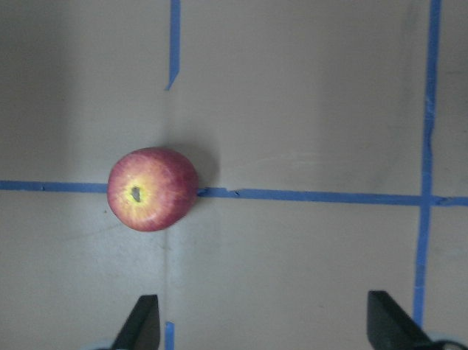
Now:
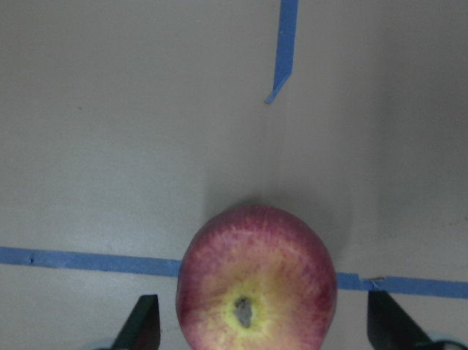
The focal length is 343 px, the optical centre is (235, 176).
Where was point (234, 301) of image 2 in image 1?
[131, 189]
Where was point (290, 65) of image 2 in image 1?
[178, 67]
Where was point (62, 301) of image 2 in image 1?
[62, 210]
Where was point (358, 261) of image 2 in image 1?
[225, 180]
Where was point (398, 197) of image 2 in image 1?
[246, 141]
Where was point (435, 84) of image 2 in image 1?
[264, 72]
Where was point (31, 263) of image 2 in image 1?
[43, 189]
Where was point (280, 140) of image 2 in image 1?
[175, 111]
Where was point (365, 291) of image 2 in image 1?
[230, 197]
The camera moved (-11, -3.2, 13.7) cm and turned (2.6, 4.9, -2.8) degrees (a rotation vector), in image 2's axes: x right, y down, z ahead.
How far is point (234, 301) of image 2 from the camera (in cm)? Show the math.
In image 1: (131, 189)
Lens distortion: small
Without the rotation = (131, 189) rotated by (-2.6, -4.9, 2.8) degrees = (97, 199)
Parallax in x = 97 − 234 = -137 px
Pixels from centre = 97 − 235 = -138 px
Depth = (focal length × move right − pixels from centre × move ahead) ÷ parallax = (343 × (-11) − (-138) × 13.7) ÷ (-137) = (-3773 − (-1890.6)) ÷ (-137) = -1882.4 ÷ (-137) = 13.7 cm
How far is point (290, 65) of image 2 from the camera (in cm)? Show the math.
In image 1: (178, 67)
Lens distortion: small
Without the rotation = (178, 67) rotated by (-2.6, -4.9, 2.8) degrees = (153, 79)
Parallax in x = 153 − 290 = -137 px
Pixels from centre = 153 − 235 = -82 px
Depth = (focal length × move right − pixels from centre × move ahead) ÷ parallax = (343 × (-11) − (-82) × 13.7) ÷ (-137) = (-3773 − (-1123.4)) ÷ (-137) = -2649.6 ÷ (-137) = 19.3 cm
